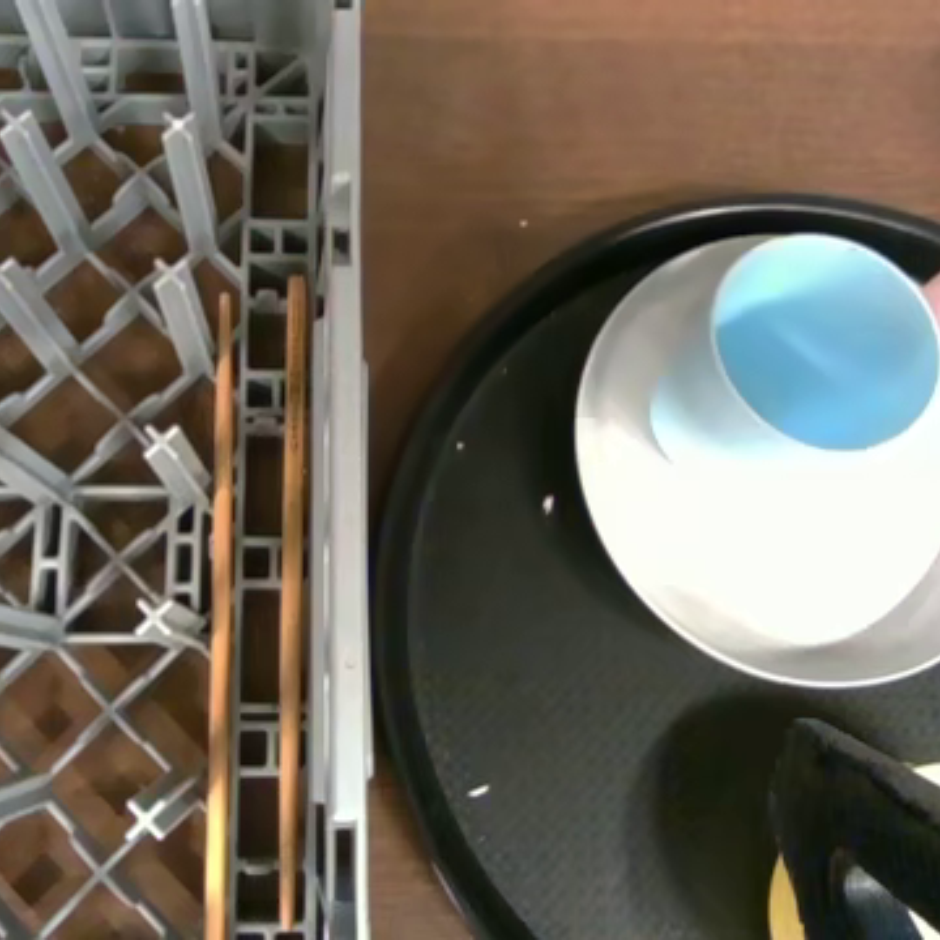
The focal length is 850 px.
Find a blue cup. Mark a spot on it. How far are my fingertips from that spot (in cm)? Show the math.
Where the fingertips would meet: pixel (359, 771), depth ≈ 9.5 cm
Blue cup: pixel (802, 374), depth ≈ 30.8 cm
Ahead = object depth - fingertip depth = 30.8 - 9.5 = 21.3 cm
Right of the fingertips ≈ 16.0 cm
Down from the fingertips ≈ -6.9 cm
Distance = √(ahead² + right² + down²) = √(21.3² + 16.0² + (-6.9)²) = 27.5 cm
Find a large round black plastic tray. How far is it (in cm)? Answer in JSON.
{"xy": [583, 742], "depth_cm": 32.4}
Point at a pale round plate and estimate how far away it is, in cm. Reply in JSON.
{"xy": [826, 573], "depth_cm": 34.4}
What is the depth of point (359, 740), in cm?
22.4
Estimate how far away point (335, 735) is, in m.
0.224
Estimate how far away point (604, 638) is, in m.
0.334
